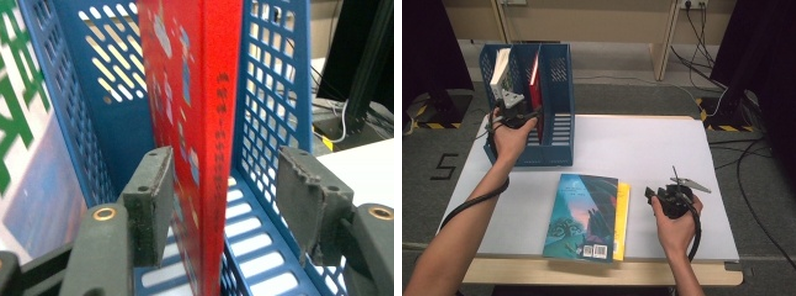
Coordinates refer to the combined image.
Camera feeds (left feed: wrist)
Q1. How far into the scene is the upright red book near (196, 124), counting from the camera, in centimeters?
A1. It's 11.1 cm away.

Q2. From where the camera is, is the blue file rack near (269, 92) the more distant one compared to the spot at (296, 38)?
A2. Yes.

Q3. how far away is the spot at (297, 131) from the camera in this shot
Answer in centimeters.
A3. I'd estimate 21.5 cm.

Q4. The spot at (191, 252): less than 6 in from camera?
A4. No.

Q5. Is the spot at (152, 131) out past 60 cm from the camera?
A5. No.

